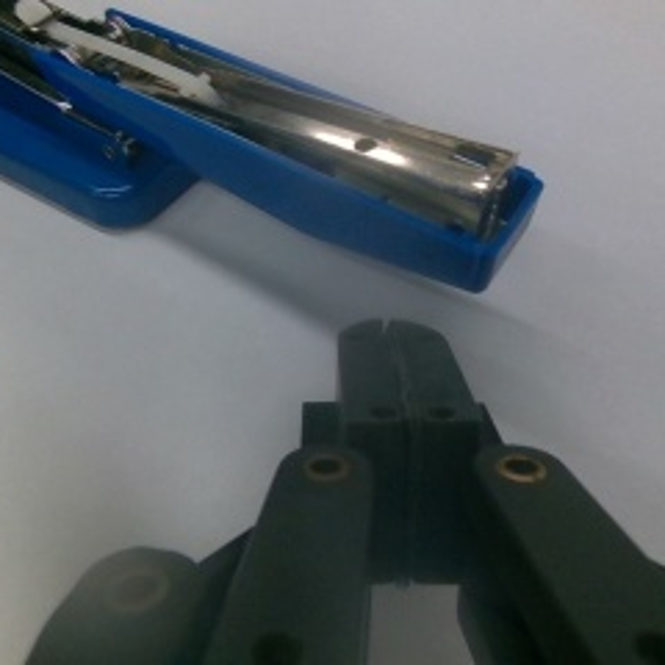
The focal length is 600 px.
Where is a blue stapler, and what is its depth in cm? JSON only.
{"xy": [98, 106], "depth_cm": 13.7}
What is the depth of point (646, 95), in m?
0.185
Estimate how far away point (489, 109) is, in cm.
17.9
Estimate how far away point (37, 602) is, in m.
0.100
